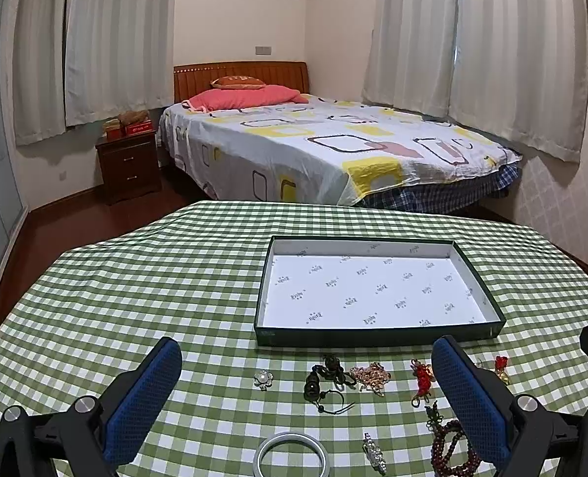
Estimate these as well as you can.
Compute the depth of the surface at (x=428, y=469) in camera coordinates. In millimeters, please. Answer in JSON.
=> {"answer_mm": 200}
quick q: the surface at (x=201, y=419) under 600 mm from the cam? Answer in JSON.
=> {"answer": true}
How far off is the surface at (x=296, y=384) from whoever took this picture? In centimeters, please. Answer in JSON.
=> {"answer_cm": 30.0}
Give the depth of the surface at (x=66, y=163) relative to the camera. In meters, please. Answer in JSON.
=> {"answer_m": 1.871}
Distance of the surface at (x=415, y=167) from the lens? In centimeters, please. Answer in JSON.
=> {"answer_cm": 88.0}
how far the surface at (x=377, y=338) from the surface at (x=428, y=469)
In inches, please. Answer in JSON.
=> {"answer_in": 6.5}
